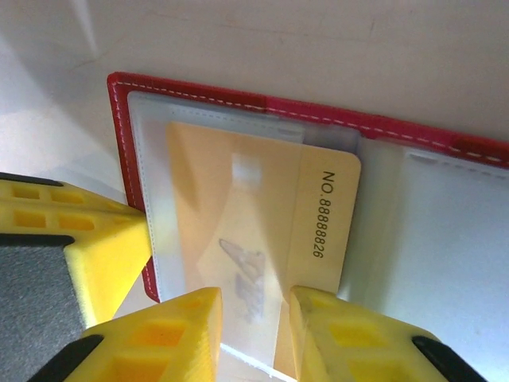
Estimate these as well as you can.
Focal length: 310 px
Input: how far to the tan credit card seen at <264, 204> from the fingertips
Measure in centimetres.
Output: Something like 3.0 cm.
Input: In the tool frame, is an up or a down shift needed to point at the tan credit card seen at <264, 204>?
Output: Move the gripper up.
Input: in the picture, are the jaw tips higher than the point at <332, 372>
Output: Yes.
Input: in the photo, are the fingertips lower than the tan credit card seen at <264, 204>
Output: Yes.
